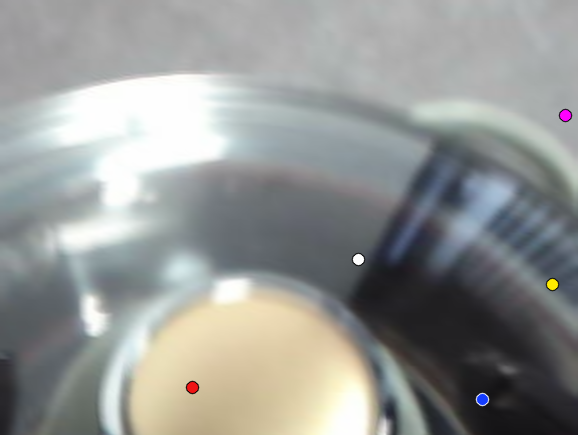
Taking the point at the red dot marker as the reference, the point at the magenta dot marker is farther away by 0.311 meters.
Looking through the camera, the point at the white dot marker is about 0.226 meters away.
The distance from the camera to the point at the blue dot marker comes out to 0.126 meters.
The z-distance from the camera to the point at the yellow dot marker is 0.208 meters.
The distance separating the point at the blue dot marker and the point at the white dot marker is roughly 0.102 meters.
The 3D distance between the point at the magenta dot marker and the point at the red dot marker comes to 0.363 meters.
